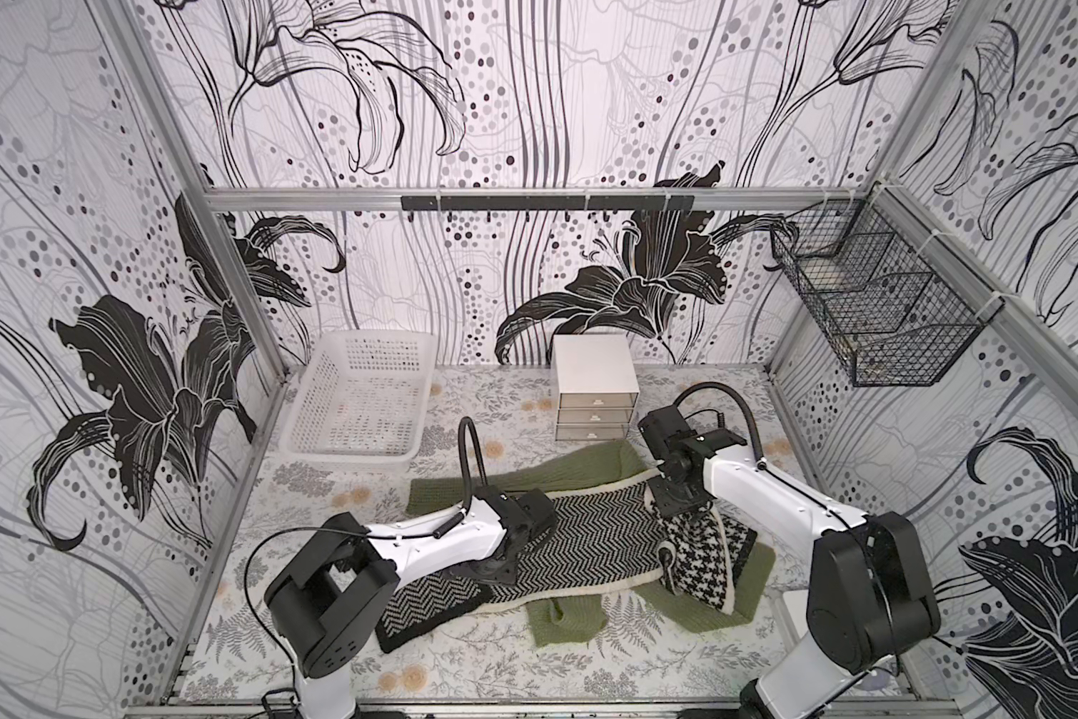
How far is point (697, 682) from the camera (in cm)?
80.3
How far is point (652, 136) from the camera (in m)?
0.874
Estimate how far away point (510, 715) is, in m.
0.783
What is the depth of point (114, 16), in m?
0.710
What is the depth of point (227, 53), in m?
0.770
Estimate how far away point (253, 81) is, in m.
0.804
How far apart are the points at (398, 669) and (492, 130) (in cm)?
88.6
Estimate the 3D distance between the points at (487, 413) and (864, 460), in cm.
74.2
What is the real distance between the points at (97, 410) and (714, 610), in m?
0.954
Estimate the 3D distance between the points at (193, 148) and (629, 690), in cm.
112.2
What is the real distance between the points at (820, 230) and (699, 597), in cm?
71.4
